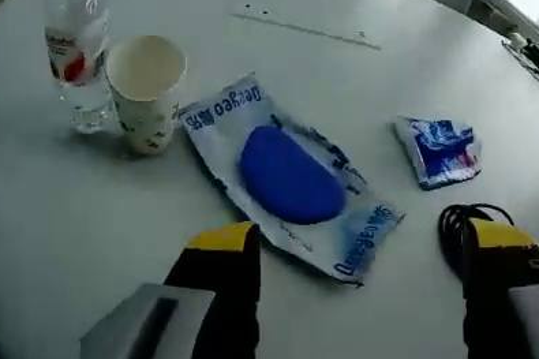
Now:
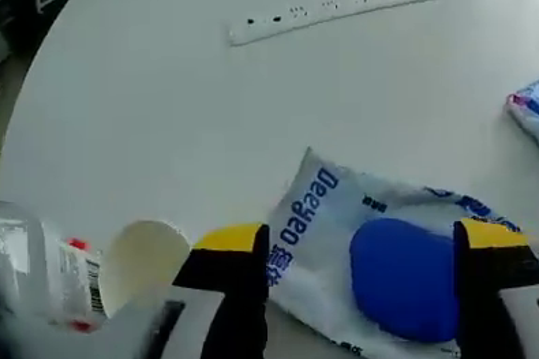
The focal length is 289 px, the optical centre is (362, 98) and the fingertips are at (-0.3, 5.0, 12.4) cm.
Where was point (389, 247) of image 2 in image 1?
[274, 145]
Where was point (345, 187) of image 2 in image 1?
[264, 104]
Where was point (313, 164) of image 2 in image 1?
[251, 82]
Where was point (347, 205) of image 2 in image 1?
[260, 113]
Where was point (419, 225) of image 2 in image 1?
[301, 146]
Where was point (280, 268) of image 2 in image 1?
[204, 123]
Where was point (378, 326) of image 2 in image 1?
[245, 185]
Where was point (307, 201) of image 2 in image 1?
[239, 96]
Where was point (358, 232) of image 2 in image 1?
[257, 129]
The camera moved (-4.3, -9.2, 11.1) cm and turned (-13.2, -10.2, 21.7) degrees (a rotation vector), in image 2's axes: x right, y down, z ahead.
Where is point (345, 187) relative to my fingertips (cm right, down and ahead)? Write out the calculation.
Match in image 1: (264, 104)
Lens distortion: small
With the camera's turn undone = (264, 104) rotated by (13.2, 10.2, -21.7) degrees = (314, 65)
Disparity in y = 65 - 187 = -122 px
Pixels from centre = 65 - 98 = -33 px
Depth = (focal length × move down - pixels from centre × move ahead) / disparity = (289 × (-9.2) - (-33) × 11.1) / (-122) = (-2658.8 - (-366.3)) / (-122) = -2292.5 / (-122) = 18.8 cm
Right of the camera ≈ -1.1 cm
Down from the camera ≈ 6.0 cm
Offset = (right, down, depth) - fingertips = (-1.1, 6.0, 18.8) - (-0.3, 5.0, 12.4) = (-0.8, 1.0, 6.4) cm
Between the fingers? no
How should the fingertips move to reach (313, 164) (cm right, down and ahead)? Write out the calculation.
Match in image 1: (251, 82)
Lens distortion: small
With the camera's turn undone = (251, 82) rotated by (13.2, 10.2, -21.7) degrees = (294, 50)
Disparity in y = 50 - 164 = -114 px
Pixels from centre = 50 - 98 = -48 px
Depth = (focal length × move down - pixels from centre × move ahead) / disparity = (289 × (-9.2) - (-48) × 11.1) / (-114) = (-2658.8 - (-532.8)) / (-114) = -2126 / (-114) = 18.6 cm
Right of the camera ≈ -3.3 cm
Down from the camera ≈ 4.4 cm
Offset = (right, down, depth) - fingertips = (-3.3, 4.4, 18.6) - (-0.3, 5.0, 12.4) = (-3.0, -0.6, 6.2) cm
Between the fingers? no
